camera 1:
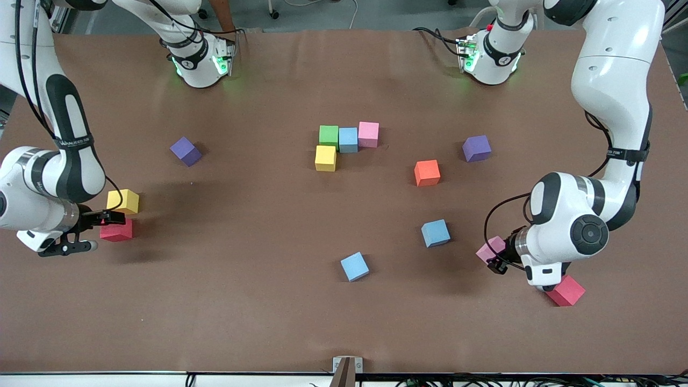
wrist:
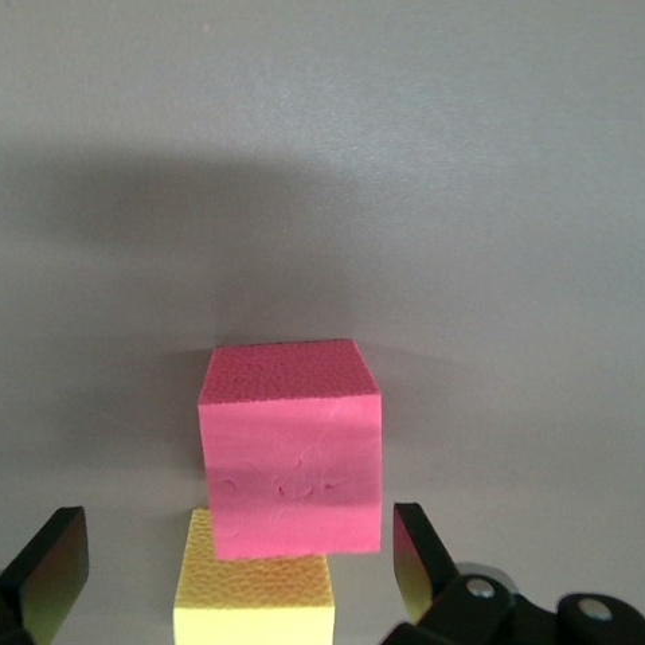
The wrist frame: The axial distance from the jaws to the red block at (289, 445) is 10 millimeters.
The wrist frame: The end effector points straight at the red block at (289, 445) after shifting 16 millimeters right and 19 millimeters up.
